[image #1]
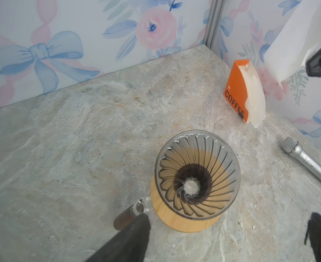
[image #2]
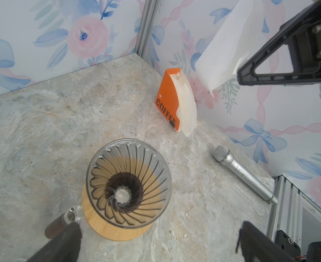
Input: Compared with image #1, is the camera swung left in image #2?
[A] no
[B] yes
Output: A
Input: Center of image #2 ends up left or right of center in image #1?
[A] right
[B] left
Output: A
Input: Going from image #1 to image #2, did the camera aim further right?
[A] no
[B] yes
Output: B
